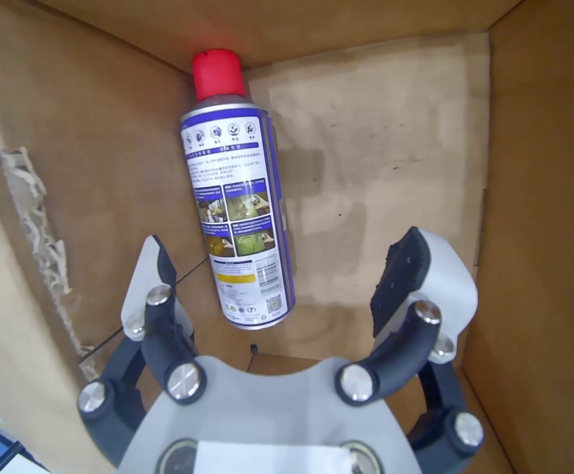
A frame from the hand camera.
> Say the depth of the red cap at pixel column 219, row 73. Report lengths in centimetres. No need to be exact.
14 cm
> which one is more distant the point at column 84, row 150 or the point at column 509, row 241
the point at column 509, row 241
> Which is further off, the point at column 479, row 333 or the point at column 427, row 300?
the point at column 479, row 333
